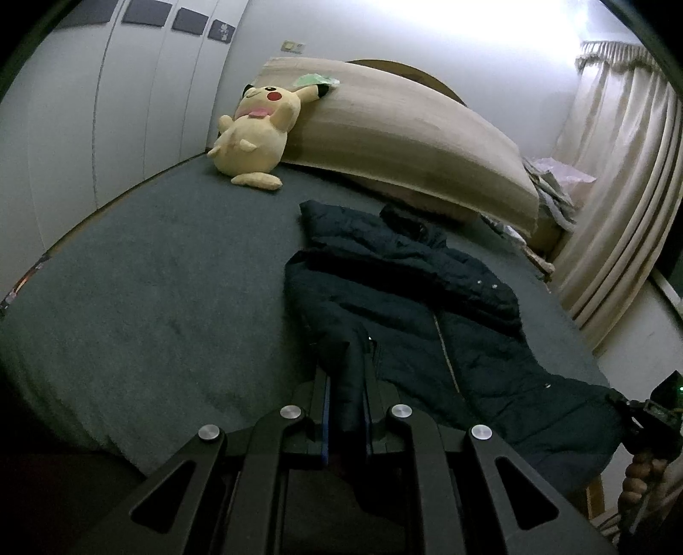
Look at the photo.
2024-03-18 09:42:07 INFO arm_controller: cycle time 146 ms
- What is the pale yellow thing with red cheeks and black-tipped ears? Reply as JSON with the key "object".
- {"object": "Pikachu plush toy"}
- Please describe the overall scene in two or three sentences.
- This is a dim bedroom seen from a gripper's camera, with a dark padded jacket spread on a grey-green bed. A plush character sits near a long striped beige cushion at the head of the bed. White cupboard doors line the left side, and a pale curtain hangs on the right.
- Tell me the distance from the viewpoint to the grey-green bed at pixel 171,277.
- around 29.2 centimetres
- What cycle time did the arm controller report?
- 146 ms
- depth check: the dark navy padded jacket at pixel 427,299 beyond pixel 246,269?
- yep
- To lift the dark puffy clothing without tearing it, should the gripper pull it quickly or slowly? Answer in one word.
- Slowly
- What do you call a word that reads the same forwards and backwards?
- A palindrome
- Guess how far the yellow plush toy at pixel 252,136 is from the lens.
- around 50.6 centimetres
